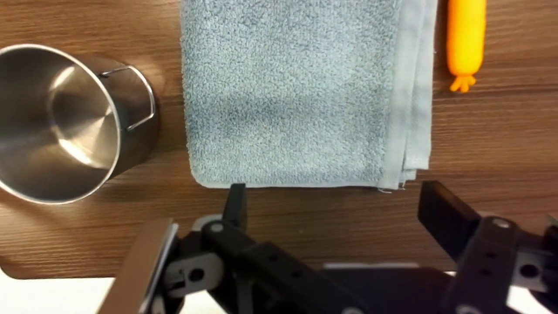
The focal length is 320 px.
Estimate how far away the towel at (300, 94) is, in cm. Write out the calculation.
Physical size ~ 16.8 cm
Edges: (184, 94), (430, 94)
Apparent size = 430 - 184 = 246 px
Distance = focal length * physical size / apparent size = 320 * 16.8 / 246 = 21.9 cm
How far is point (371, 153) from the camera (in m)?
0.217
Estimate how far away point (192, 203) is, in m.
0.266
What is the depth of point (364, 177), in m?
0.222
